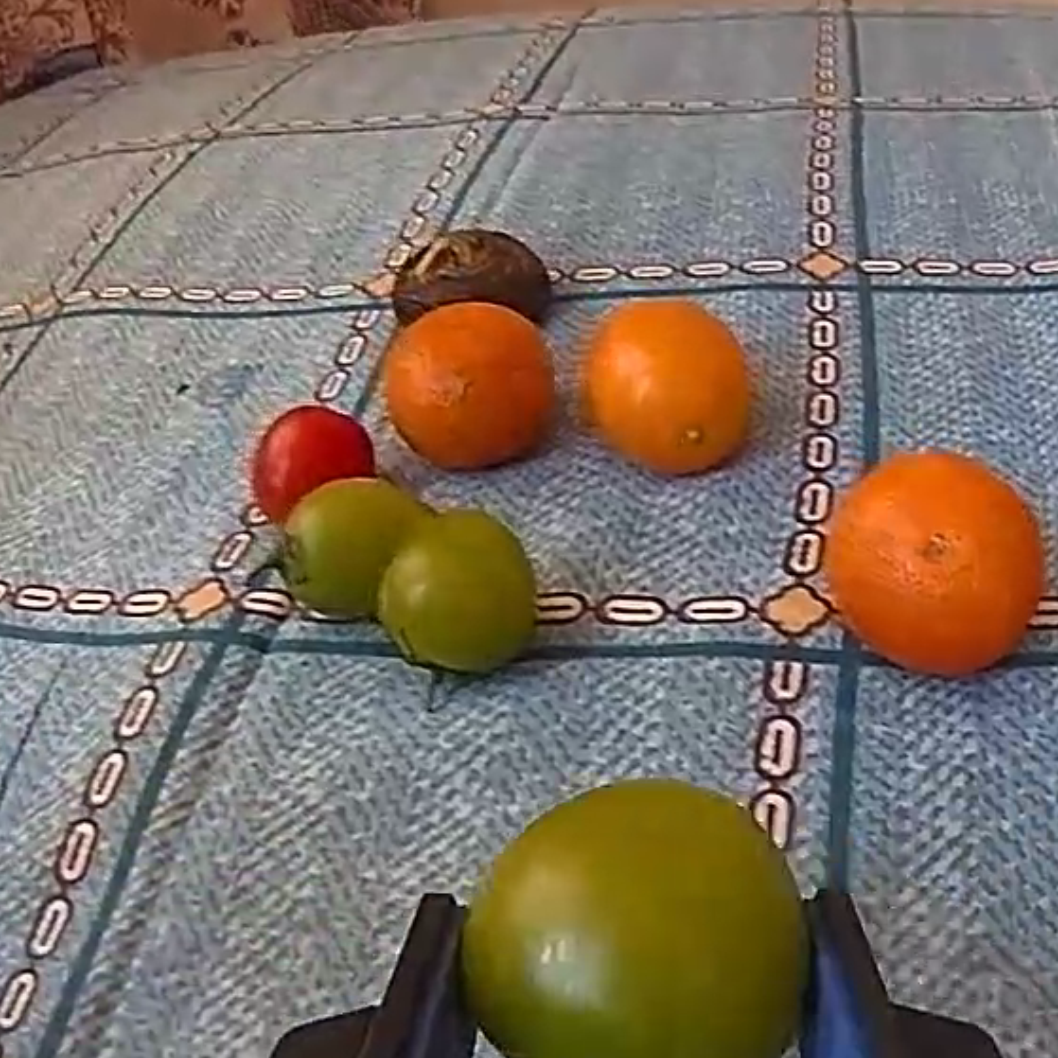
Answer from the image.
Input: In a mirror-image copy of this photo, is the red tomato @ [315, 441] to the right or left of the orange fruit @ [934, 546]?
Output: Right
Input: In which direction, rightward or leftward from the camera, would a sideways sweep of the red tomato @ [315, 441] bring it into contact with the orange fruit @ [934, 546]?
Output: Rightward
